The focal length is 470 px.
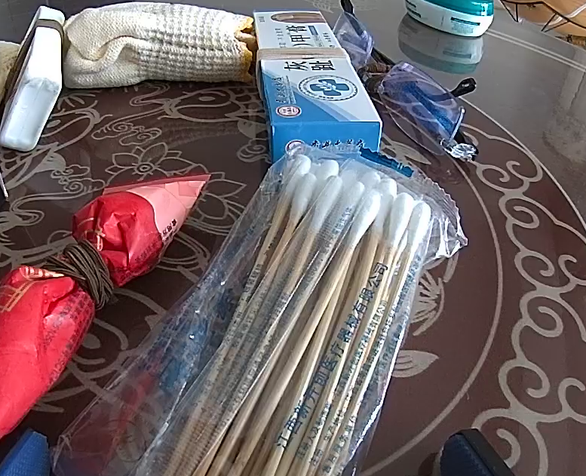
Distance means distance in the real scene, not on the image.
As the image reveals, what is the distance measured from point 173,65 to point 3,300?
6.13 inches

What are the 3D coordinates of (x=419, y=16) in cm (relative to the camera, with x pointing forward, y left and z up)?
(33.2, -10.3, 17.8)

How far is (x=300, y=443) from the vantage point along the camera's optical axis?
3.71 inches

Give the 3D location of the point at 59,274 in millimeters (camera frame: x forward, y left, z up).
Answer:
(112, 61, -9)

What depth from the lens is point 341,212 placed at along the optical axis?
0.130 m

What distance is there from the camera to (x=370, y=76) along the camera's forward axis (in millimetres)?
233

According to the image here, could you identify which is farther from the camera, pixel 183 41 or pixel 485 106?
pixel 485 106

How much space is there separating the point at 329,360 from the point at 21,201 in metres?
0.141

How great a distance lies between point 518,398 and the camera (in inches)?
4.93

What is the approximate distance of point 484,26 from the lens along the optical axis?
324 millimetres

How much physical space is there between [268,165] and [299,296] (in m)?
0.086

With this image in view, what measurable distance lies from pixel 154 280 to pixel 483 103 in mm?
213

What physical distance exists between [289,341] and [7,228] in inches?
4.81

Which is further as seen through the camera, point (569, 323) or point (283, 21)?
point (283, 21)

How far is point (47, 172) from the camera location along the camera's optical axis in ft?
0.586

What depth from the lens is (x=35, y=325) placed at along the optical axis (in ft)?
0.322

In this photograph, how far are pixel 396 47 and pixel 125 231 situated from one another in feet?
0.792

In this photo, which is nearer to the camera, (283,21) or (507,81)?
(283,21)

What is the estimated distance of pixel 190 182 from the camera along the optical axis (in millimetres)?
148

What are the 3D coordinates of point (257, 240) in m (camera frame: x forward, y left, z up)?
(0.126, 0.010, -0.001)

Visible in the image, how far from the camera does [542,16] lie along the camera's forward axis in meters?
1.351

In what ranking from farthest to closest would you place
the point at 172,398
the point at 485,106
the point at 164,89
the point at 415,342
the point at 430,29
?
the point at 430,29 → the point at 485,106 → the point at 164,89 → the point at 415,342 → the point at 172,398

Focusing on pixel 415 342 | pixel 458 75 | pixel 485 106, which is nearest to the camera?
pixel 415 342
